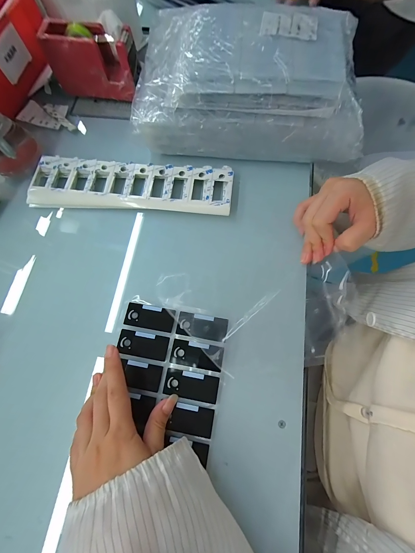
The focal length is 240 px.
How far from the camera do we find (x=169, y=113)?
0.992 feet

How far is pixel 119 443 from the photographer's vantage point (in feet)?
0.675

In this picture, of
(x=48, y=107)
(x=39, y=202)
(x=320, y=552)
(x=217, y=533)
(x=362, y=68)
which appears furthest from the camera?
(x=362, y=68)

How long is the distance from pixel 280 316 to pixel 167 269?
15.1cm

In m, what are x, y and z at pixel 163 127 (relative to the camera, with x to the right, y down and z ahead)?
(-0.059, -0.196, 0.314)

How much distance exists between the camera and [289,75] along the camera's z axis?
10.79 inches

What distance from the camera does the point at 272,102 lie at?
285 mm

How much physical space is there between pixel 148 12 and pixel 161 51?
325 mm

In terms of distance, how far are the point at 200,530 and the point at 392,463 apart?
0.568 feet

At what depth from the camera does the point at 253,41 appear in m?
0.290

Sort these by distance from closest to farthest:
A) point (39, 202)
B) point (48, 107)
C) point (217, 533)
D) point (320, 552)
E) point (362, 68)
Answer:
1. point (217, 533)
2. point (320, 552)
3. point (39, 202)
4. point (48, 107)
5. point (362, 68)

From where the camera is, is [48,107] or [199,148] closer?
[199,148]

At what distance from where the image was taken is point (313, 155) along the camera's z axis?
0.331 meters

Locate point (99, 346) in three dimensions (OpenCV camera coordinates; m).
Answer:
(-0.331, 0.215, 0.731)

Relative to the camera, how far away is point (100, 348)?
73.5cm

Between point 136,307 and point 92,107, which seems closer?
point 136,307

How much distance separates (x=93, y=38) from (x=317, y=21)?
30.4 cm

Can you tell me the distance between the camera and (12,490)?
1.317 feet

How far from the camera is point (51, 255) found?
0.574 metres

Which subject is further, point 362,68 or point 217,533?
point 362,68

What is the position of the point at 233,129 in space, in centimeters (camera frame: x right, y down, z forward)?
(3.4, -19.2, 31.0)

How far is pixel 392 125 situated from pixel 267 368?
3.067 feet

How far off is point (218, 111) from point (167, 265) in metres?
0.202
